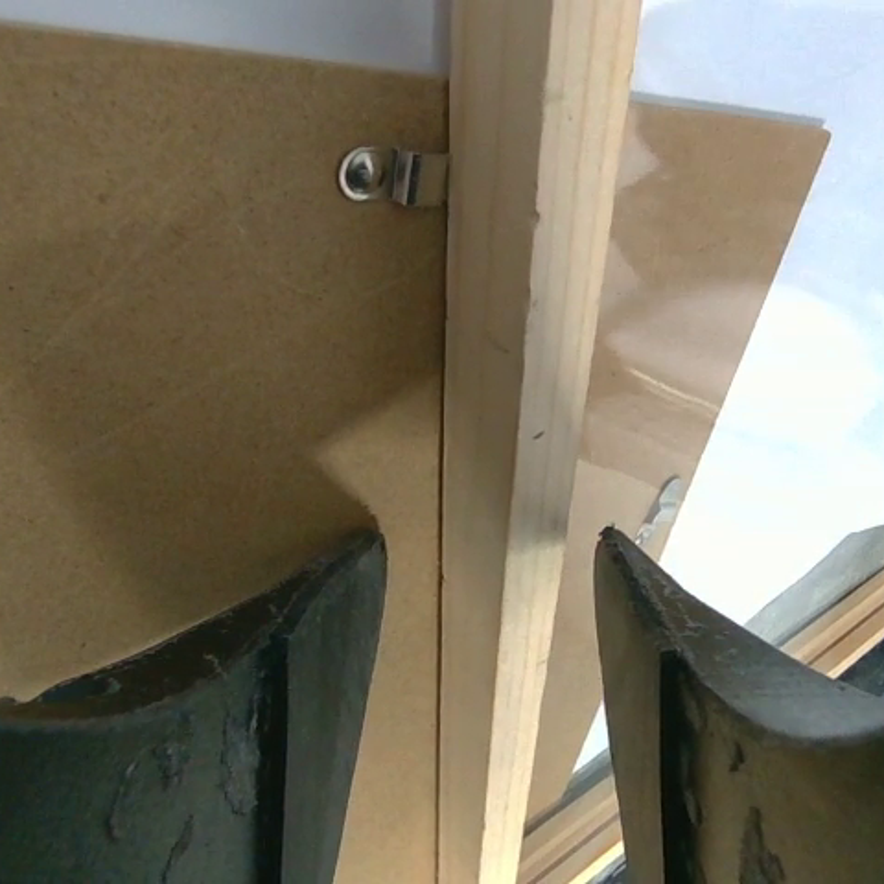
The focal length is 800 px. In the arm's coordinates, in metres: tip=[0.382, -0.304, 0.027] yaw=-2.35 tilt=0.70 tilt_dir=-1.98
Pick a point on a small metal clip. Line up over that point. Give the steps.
Small metal clip: pixel (383, 174)
Where the gripper would land: (483, 540)
Offset right in the picture ~ -0.007 m
Offset up in the picture ~ 0.067 m
Picture right, in the arm's axes = (cos(yaw), sin(yaw)) = (cos(-2.35), sin(-2.35)) = (-0.703, -0.711)
Picture up, in the arm's axes = (-sin(yaw), cos(yaw)) = (0.711, -0.703)
Move = offset right * picture right + offset up * picture up = -0.007 * (-0.703, -0.711) + 0.067 * (0.711, -0.703) = (0.053, -0.042) m
Goal = tip + move = (0.382, -0.304) + (0.053, -0.042) = (0.435, -0.346) m
Distance to move = sqrt(0.053**2 + (-0.042)**2) = 0.068 m
Lined up before the move (within 0.02 m)? 0.068 >= 0.02, so no
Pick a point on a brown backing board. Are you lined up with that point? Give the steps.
Brown backing board: pixel (91, 330)
Where the gripper would land: (483, 540)
Offset right in the picture ~ -0.050 m
Offset up in the picture ~ 0.056 m
Picture right, in the arm's axes = (cos(yaw), sin(yaw)) = (cos(-2.35), sin(-2.35)) = (-0.703, -0.711)
Picture up, in the arm's axes = (-sin(yaw), cos(yaw)) = (0.711, -0.703)
Move = offset right * picture right + offset up * picture up = -0.050 * (-0.703, -0.711) + 0.056 * (0.711, -0.703) = (0.075, -0.004) m
Goal = tip + move = (0.382, -0.304) + (0.075, -0.004) = (0.457, -0.308) m
Distance to move = sqrt(0.075**2 + (-0.004)**2) = 0.075 m
Lined up (within 0.02 m)? 0.075 >= 0.02, so no
